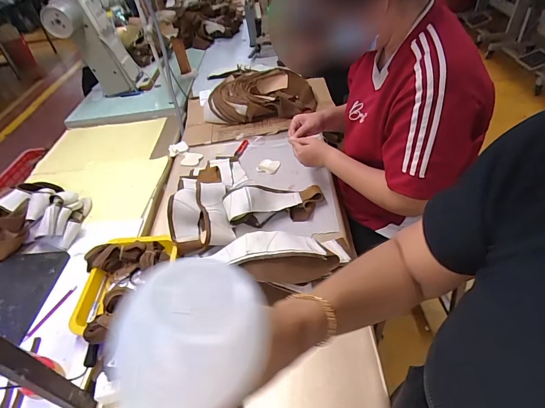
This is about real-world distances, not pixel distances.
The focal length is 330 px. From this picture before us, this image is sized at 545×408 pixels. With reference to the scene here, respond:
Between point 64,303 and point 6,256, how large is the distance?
0.249 metres

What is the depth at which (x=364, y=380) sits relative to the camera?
59.3cm

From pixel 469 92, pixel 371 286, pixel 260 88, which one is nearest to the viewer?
pixel 371 286

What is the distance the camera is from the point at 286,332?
0.247 m

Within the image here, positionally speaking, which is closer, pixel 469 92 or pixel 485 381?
pixel 485 381

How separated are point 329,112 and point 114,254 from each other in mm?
704

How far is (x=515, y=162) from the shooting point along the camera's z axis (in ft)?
0.715

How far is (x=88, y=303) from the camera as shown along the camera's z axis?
2.419 ft

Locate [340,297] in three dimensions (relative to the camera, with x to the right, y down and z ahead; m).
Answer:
(0.065, 0.090, 0.321)

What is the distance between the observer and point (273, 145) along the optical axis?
1146 mm

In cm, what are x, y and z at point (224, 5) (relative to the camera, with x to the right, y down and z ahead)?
(-27.2, -112.0, 188.3)

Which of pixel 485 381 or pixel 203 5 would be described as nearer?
pixel 485 381

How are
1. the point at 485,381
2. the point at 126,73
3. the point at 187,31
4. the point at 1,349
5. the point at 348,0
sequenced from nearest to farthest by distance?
the point at 485,381 → the point at 1,349 → the point at 348,0 → the point at 126,73 → the point at 187,31

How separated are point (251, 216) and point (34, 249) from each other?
0.605 m

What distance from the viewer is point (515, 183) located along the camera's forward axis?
8.57 inches

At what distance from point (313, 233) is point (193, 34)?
1.459m

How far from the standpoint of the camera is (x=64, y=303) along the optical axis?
783mm

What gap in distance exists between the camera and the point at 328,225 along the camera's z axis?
34.75 inches

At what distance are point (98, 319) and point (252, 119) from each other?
863mm

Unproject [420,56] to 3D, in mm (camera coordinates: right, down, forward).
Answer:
(287, -287, 648)

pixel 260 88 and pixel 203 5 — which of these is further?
pixel 203 5

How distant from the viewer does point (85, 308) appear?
0.723m

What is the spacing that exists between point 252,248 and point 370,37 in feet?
2.458
